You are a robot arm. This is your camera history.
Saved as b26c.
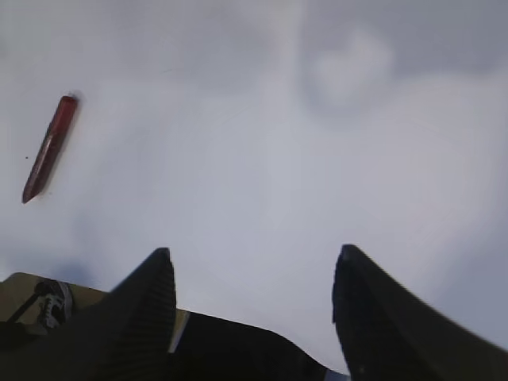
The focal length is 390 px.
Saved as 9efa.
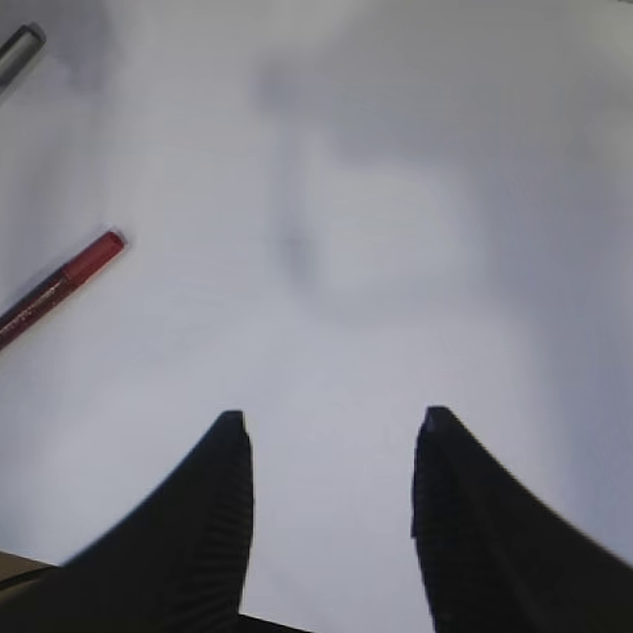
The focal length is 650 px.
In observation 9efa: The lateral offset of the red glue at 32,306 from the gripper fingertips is 15.6 centimeters left.
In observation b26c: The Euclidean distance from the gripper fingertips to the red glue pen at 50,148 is 29.4 centimeters.
